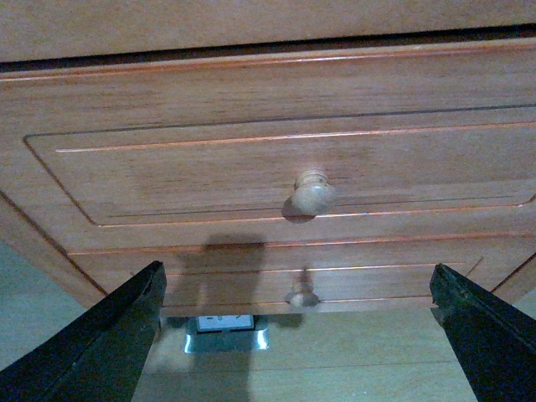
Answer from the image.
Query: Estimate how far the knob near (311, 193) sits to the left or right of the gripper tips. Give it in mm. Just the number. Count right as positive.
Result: 14
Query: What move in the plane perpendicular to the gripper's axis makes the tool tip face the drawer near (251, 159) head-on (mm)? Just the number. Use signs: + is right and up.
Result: -17, 4
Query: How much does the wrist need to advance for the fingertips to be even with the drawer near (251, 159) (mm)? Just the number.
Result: 82
